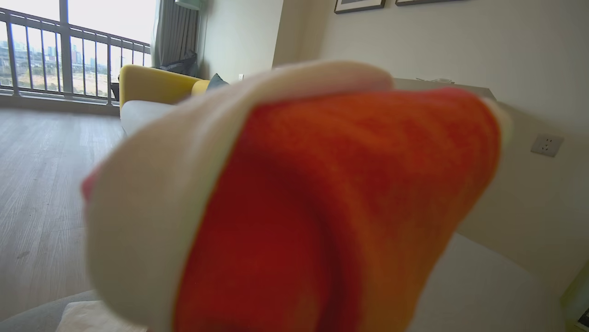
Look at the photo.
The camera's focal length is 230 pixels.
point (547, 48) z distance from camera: 91 cm
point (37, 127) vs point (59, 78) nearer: point (37, 127)
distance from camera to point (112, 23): 255 cm
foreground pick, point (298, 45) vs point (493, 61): point (493, 61)
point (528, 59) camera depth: 97 cm
